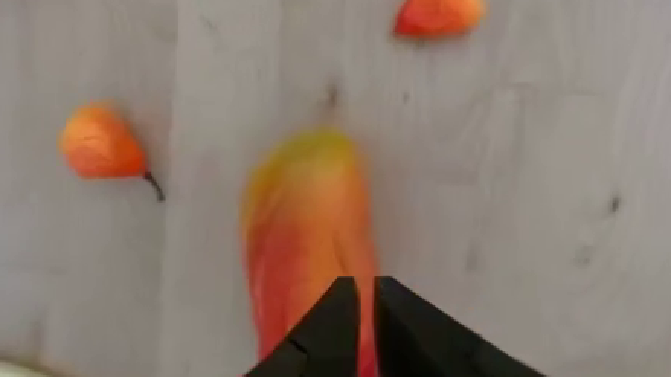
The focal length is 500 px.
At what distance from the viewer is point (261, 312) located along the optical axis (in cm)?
18.1

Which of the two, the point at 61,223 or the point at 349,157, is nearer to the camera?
the point at 349,157

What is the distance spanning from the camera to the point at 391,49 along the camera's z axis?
21.8 centimetres

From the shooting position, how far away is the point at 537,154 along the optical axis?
0.718ft

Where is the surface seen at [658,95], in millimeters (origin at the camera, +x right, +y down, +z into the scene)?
(136, -39, 214)

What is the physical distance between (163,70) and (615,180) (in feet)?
0.676

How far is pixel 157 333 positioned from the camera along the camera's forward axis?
236 mm

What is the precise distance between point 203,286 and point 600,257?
182mm

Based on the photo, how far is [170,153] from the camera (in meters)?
0.227

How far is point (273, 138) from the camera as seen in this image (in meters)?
0.224

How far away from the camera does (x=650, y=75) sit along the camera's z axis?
0.213 meters

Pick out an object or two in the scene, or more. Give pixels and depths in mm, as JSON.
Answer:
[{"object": "long red-orange-yellow fruit", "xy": [311, 246], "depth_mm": 177}]

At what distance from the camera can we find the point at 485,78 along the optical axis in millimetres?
217

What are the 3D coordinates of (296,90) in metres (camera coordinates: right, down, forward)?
(-0.018, -0.043, 0.221)

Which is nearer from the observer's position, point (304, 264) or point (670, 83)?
point (304, 264)

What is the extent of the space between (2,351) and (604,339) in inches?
11.66

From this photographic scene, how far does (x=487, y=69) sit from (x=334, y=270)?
11.1 centimetres

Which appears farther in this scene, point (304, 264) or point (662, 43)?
point (662, 43)
